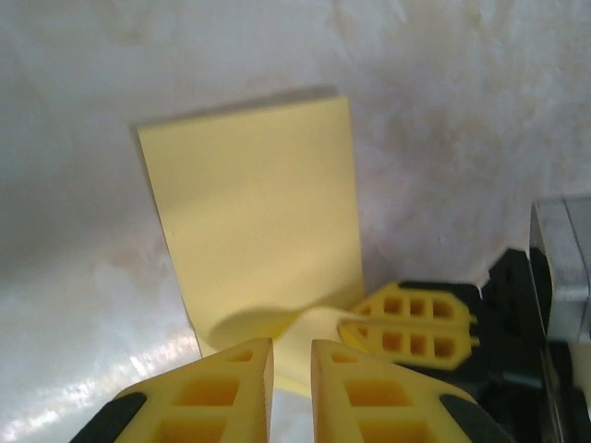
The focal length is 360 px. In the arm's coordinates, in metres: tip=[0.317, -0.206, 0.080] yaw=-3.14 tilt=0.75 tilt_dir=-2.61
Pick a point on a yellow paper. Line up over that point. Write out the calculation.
Yellow paper: at (253, 185)
Going straight down, the gripper lands at: (188, 295)
Gap right in the image ≈ 0.030 m
Gap up in the image ≈ 0.045 m
Image right, in the arm's axes = (cos(yaw), sin(yaw)) = (cos(-3.14), sin(-3.14)) = (-1.000, -0.002)
Image up, in the arm's axes = (-sin(yaw), cos(yaw)) = (0.002, -1.000)
Move = gap right · image right + gap up · image up = 0.030 · (-1.000, -0.002) + 0.045 · (0.002, -1.000) = (-0.030, -0.045) m
Target = tip + move = (0.317, -0.206) + (-0.030, -0.045) = (0.287, -0.251) m
Length of the move = √((-0.030)² + (-0.045)²) = 0.054 m
Lined up already (within 0.02 m)? 0.054 ≥ 0.02, so no
